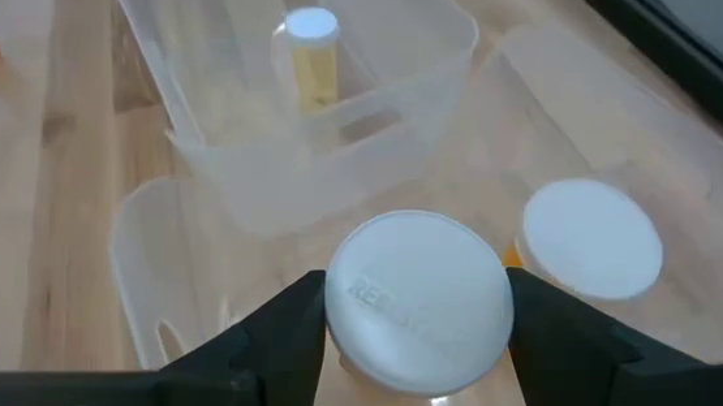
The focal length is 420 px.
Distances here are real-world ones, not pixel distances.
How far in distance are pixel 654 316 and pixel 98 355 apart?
0.261 metres

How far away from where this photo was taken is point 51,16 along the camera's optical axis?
34.2 cm

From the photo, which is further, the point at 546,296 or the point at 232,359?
the point at 546,296

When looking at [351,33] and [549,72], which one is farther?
[351,33]

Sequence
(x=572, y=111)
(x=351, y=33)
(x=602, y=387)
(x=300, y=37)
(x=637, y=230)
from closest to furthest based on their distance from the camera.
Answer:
1. (x=602, y=387)
2. (x=637, y=230)
3. (x=300, y=37)
4. (x=572, y=111)
5. (x=351, y=33)

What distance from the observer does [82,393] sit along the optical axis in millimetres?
37

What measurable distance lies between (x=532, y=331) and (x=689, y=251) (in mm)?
195

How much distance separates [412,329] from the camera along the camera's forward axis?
0.094 metres

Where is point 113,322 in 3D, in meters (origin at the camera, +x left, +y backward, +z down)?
(0.119, -0.199, 0.057)

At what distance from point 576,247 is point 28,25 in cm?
42.1

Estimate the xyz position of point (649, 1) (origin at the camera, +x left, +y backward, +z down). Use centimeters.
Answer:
(-21.8, -32.2, -15.2)

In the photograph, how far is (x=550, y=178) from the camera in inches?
9.69

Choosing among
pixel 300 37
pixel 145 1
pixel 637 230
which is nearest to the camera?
pixel 637 230

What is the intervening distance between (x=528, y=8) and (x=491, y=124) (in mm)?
140

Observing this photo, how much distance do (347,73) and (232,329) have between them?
25.3 cm

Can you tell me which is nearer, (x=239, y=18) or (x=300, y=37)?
(x=300, y=37)

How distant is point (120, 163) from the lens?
9.99 inches

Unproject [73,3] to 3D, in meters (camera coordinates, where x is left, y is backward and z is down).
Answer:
(0.242, -0.352, -0.168)

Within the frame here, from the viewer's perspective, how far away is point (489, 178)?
0.246 metres

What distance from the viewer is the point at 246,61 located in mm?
307

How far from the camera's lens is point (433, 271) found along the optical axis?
101mm

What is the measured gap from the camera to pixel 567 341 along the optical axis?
2.73 inches

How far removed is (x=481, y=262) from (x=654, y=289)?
158mm
